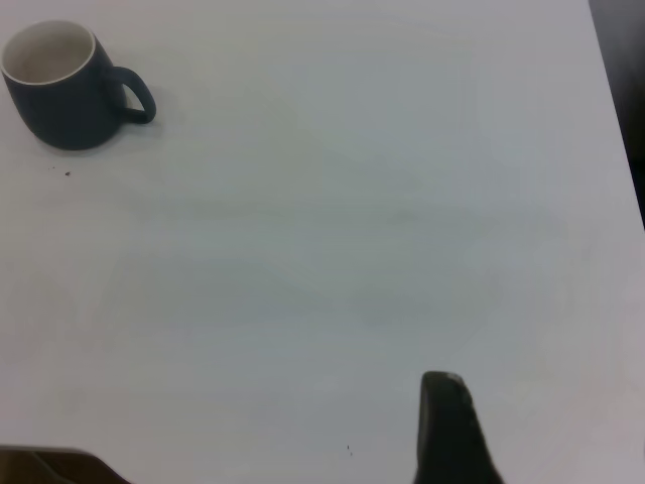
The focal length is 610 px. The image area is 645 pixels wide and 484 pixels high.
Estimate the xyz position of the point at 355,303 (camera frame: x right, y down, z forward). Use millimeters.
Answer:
(32, 46, 504)

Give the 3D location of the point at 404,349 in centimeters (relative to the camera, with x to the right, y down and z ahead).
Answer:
(6.9, 8.1, 48.4)

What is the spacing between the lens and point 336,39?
656 millimetres

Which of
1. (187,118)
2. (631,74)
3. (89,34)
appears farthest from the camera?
(631,74)

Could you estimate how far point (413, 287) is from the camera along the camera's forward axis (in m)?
0.510

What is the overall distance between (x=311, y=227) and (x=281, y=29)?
0.826 ft

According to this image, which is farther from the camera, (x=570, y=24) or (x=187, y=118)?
(x=570, y=24)

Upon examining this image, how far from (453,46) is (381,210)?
0.721ft

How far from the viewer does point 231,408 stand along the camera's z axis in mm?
463

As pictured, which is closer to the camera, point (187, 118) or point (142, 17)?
point (187, 118)

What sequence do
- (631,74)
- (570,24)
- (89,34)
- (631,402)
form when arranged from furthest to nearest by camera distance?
(631,74) > (570,24) > (89,34) > (631,402)

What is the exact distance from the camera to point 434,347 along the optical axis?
484mm

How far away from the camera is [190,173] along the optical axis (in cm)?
57.2

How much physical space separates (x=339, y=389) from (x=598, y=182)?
0.305m

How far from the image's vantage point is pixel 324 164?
0.575 meters

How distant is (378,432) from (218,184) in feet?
0.863

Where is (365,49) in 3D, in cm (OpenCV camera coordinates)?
(5.1, -20.8, 64.8)

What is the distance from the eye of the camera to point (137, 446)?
0.451m

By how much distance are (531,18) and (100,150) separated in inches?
18.53

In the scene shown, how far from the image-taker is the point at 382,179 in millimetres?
565

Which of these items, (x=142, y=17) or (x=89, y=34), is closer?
(x=89, y=34)

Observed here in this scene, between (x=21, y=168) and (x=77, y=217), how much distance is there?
0.270 feet

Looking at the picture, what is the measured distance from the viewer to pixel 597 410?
0.458 meters
